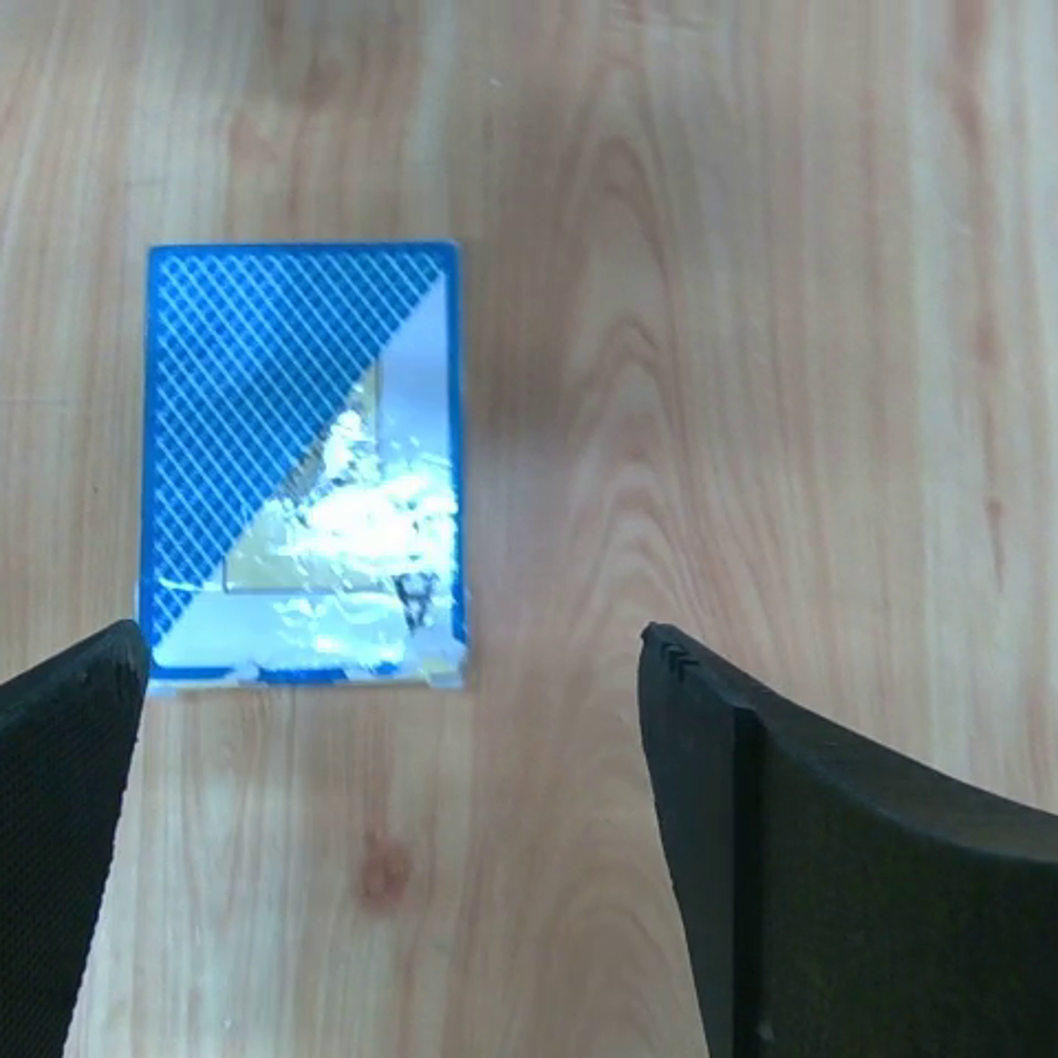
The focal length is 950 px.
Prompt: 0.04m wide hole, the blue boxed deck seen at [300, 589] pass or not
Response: no

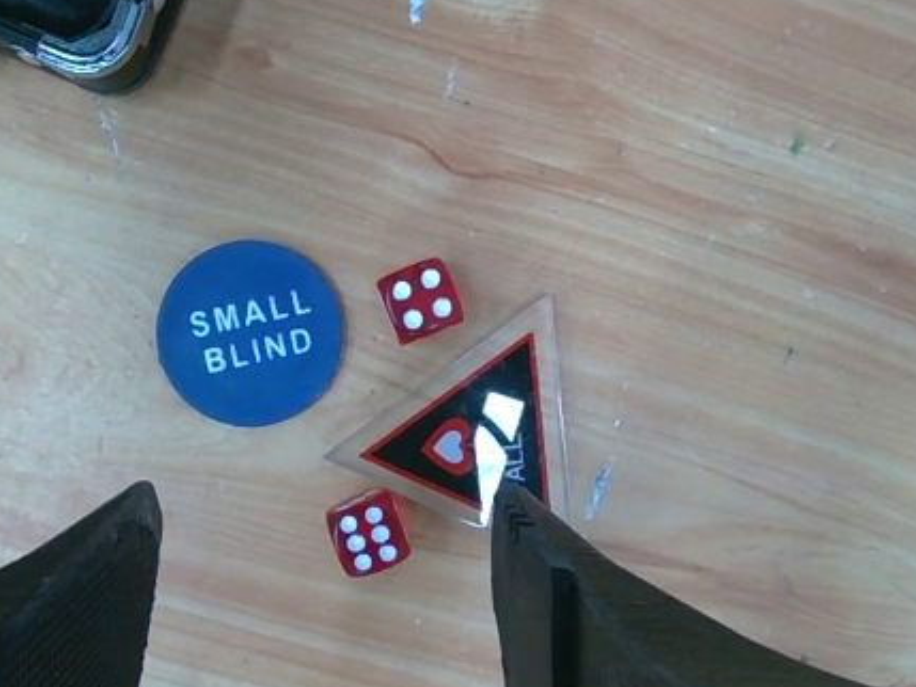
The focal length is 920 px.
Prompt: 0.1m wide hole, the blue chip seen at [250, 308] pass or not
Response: yes

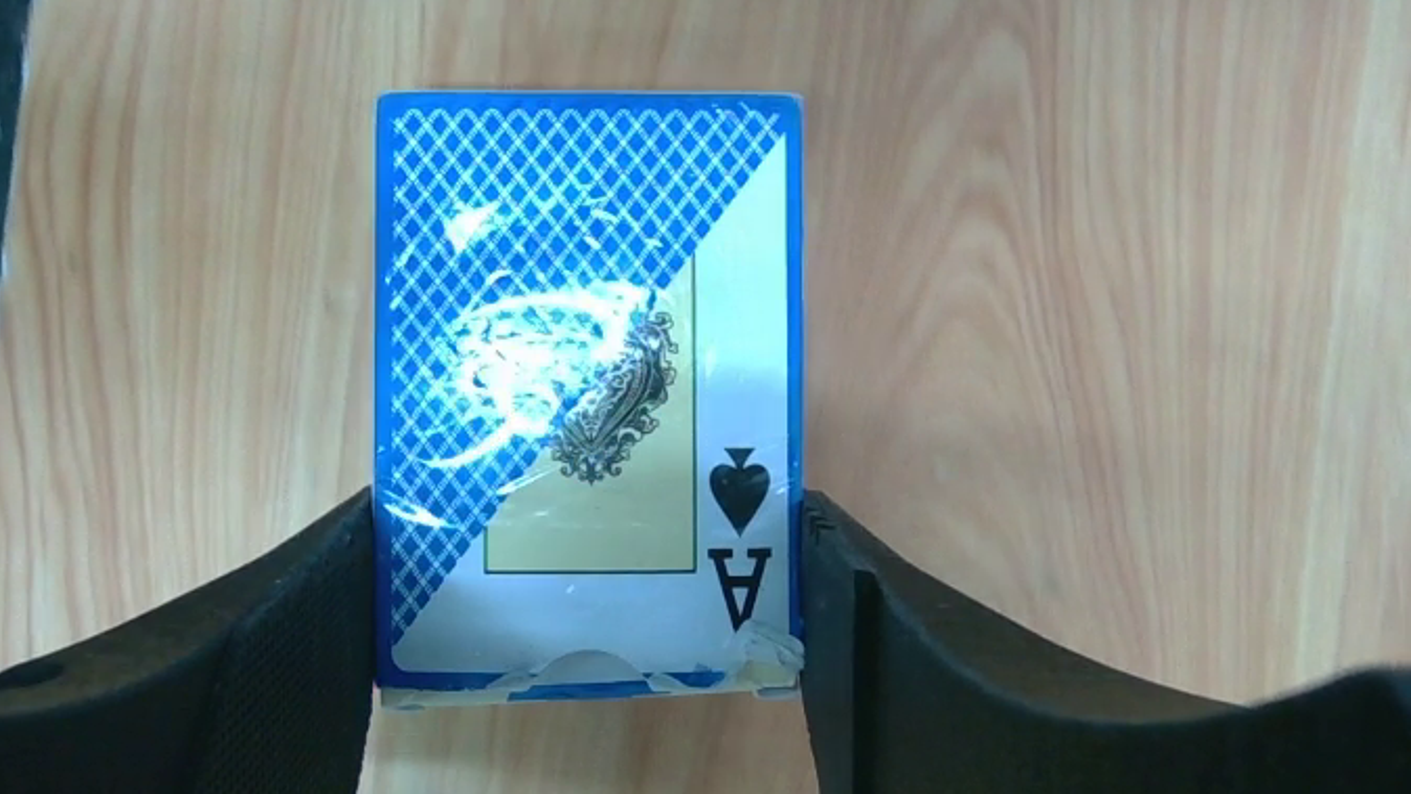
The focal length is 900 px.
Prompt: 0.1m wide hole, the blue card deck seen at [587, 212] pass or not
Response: yes

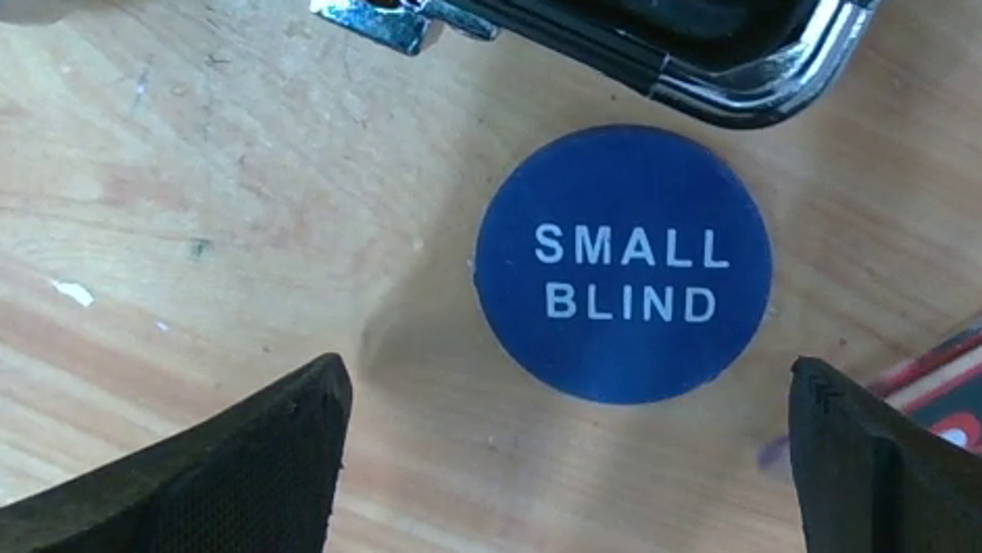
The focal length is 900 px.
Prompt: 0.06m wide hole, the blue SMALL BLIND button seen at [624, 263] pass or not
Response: yes

